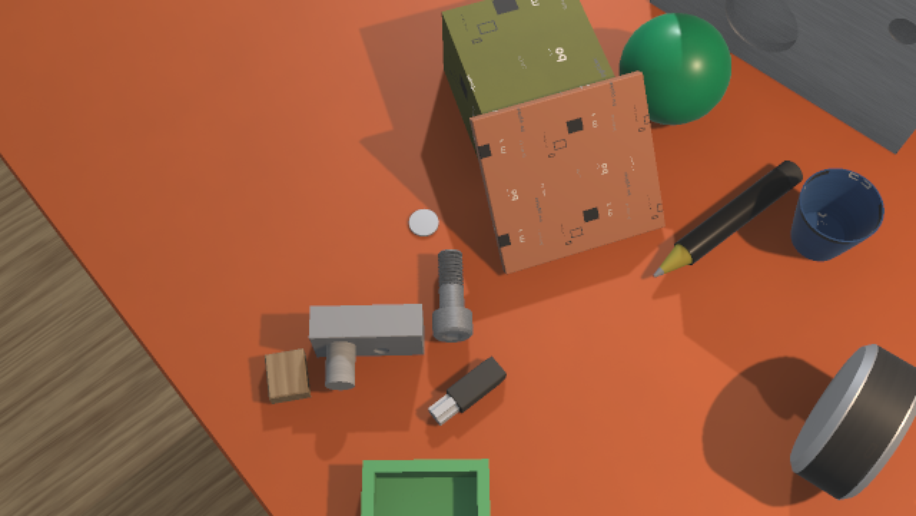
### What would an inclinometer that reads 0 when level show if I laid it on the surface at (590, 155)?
Approximately 46 deg

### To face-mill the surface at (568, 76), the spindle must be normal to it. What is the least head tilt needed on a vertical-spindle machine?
Approximately 0 deg

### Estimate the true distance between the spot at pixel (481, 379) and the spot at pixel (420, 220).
Approximately 11.9 cm

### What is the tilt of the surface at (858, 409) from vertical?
Approximately 74 deg

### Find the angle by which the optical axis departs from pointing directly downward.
Approximately 24 deg

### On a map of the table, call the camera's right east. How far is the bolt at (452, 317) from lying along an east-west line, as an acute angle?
Approximately 88 deg

